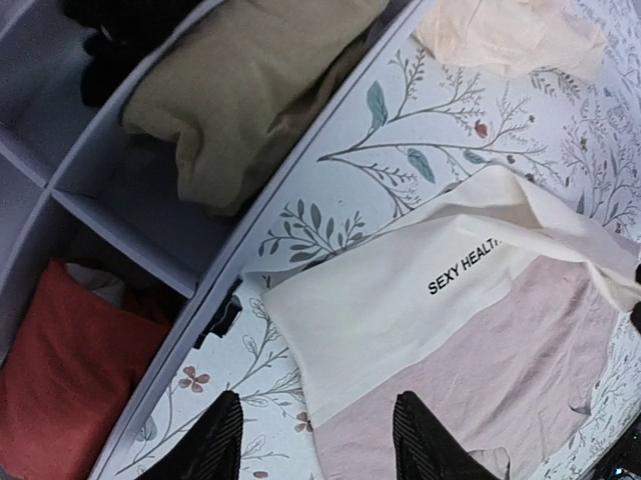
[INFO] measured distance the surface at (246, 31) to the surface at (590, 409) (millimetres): 441
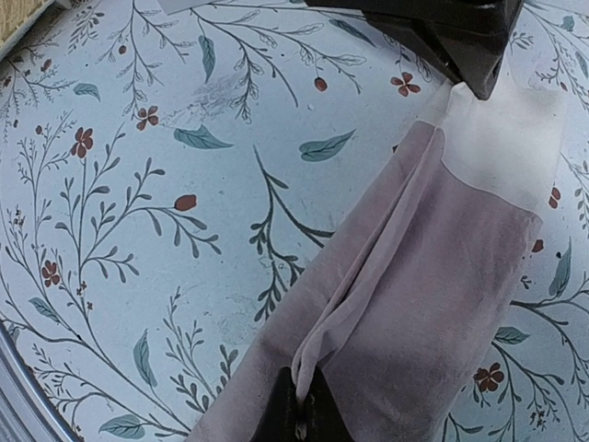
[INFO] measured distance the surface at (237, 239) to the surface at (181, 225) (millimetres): 28
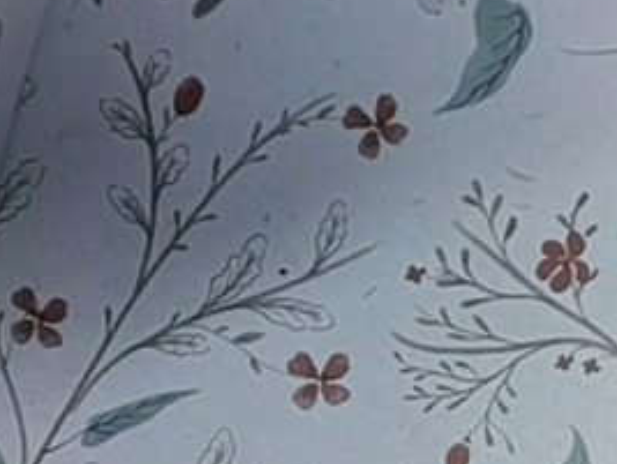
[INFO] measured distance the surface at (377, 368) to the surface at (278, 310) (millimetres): 24
